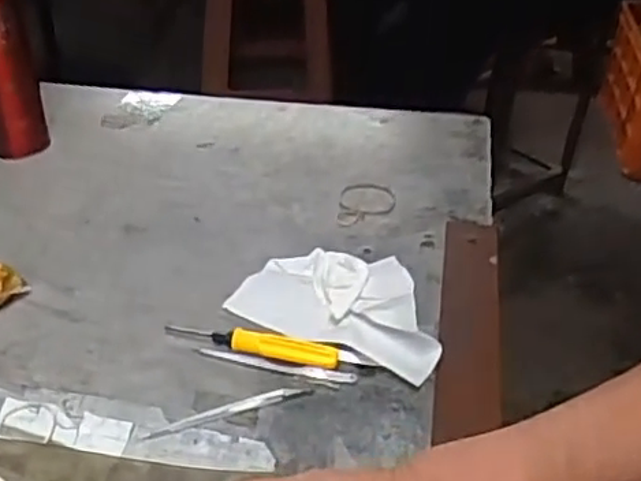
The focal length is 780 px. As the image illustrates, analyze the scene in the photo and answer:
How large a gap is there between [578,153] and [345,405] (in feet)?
4.66

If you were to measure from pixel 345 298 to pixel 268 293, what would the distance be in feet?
0.19

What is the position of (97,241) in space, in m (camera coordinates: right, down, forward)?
(-0.179, 0.000, 0.606)

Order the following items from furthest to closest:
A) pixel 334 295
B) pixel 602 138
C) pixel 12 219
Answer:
1. pixel 602 138
2. pixel 12 219
3. pixel 334 295

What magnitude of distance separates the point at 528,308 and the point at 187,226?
102.9cm

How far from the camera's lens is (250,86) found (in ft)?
7.15

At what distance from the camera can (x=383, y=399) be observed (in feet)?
1.57

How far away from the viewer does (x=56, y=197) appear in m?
0.65

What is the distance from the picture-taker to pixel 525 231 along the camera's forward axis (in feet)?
5.19

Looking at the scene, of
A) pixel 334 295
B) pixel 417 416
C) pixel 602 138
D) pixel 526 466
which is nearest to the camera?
pixel 526 466

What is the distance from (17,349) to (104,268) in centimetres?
10.4

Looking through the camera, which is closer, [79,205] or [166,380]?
[166,380]

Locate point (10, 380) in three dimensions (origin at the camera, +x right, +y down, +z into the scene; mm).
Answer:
(-199, 90, 476)

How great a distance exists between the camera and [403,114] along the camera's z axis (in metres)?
0.76

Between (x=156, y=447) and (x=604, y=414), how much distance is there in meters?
0.24

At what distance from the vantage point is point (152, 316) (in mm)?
534

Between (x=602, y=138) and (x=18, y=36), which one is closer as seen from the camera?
(x=18, y=36)

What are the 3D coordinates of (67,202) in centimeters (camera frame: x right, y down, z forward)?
(-21.7, -3.3, 64.7)

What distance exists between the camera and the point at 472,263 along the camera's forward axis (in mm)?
583

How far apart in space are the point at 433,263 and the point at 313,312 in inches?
4.13

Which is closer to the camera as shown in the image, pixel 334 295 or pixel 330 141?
pixel 334 295

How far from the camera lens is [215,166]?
69.2 cm

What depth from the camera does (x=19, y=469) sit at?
16.55 inches
